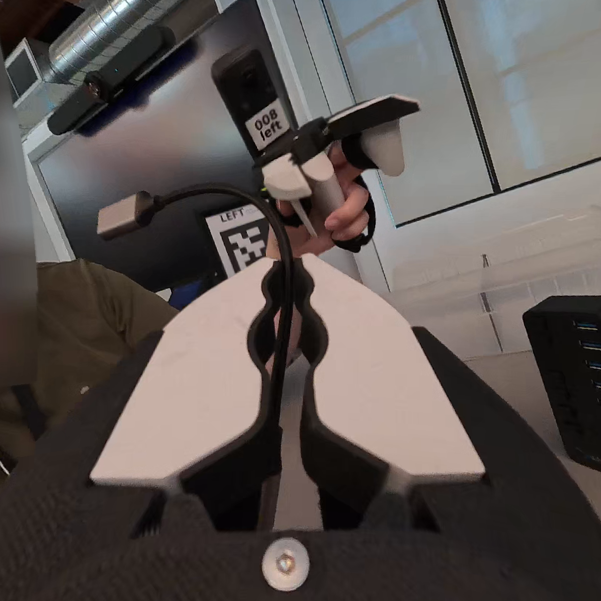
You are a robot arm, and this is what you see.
the olive sleeve @ <84, 304> vs the spot at <201, 463> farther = olive sleeve @ <84, 304>
the spot at <64, 36> depth estimate (cm) = 276.2
depth to the spot at <125, 74> (cm) = 169.8
depth separation the spot at <451, 496> to the spot at <476, 368> (cm) = 37.9
straight-line distance the spot at <476, 368> to the olive sleeve @ <84, 304> (cm) = 48.9
the spot at <160, 168> depth from viewpoint (cm) = 189.7
